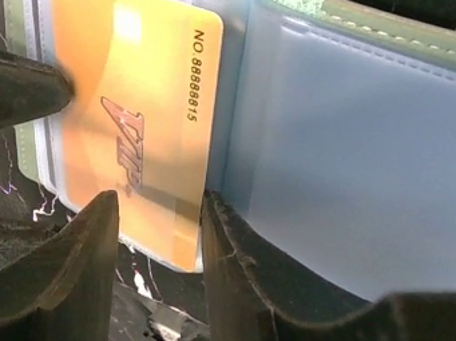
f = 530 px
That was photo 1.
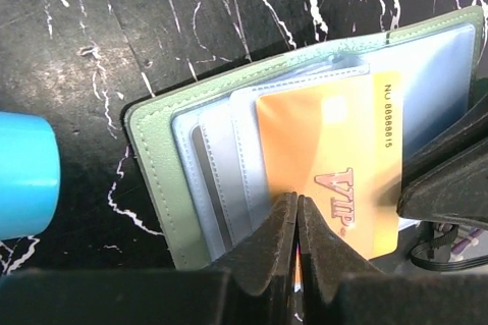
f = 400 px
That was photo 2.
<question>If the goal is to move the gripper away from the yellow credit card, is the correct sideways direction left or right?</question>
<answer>left</answer>
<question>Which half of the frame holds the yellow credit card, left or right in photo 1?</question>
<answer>left</answer>
